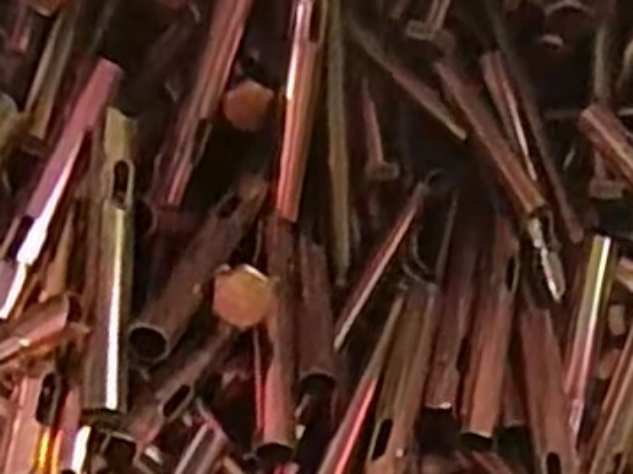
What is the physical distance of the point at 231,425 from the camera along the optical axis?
0.33 m

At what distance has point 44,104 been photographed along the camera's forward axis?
1.082ft

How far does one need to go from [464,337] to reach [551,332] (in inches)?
1.11

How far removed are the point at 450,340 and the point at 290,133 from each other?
0.266ft

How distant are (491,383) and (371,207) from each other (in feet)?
0.26

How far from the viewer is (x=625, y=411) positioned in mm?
327

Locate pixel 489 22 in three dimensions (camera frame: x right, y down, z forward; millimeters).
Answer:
(59, -72, 387)

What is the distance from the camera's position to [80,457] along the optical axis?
0.942 ft

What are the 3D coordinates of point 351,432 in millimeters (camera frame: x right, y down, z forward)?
(10, 56, 314)

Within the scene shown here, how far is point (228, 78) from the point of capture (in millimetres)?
352

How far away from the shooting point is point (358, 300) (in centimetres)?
35.2

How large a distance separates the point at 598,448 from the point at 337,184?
116 mm

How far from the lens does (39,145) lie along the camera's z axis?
0.32m

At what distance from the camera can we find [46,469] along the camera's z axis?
0.924 feet

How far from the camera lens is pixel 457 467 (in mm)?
330

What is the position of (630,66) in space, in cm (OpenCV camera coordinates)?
(10.4, -5.6, 37.2)
